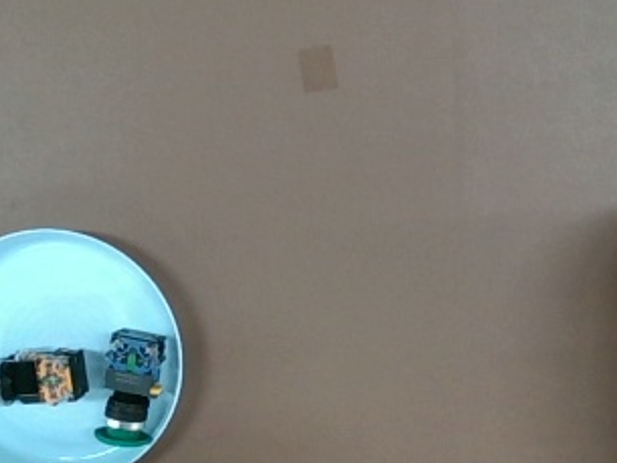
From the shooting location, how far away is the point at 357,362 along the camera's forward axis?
554 millimetres

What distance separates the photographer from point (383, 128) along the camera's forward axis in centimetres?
54.8

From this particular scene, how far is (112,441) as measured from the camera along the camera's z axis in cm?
53.9

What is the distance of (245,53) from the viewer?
0.55m

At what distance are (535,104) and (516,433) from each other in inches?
9.13

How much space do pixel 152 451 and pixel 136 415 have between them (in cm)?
4.2

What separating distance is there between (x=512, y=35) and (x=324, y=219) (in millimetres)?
179

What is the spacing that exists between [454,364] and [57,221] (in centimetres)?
30.1

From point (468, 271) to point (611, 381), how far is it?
12.9 cm

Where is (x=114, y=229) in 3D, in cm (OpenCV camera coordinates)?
(-13.7, -0.1, 56.6)

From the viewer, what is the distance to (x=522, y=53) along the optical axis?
0.54 m

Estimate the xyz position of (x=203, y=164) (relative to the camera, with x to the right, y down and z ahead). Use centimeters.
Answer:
(-7.3, -4.6, 55.9)

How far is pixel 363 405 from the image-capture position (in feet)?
1.82

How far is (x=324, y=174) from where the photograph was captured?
552 mm

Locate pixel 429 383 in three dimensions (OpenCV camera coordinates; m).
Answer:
(0.087, 0.109, 0.551)

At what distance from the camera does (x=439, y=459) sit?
0.55m

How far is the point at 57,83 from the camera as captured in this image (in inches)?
22.25

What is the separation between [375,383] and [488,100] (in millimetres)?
212
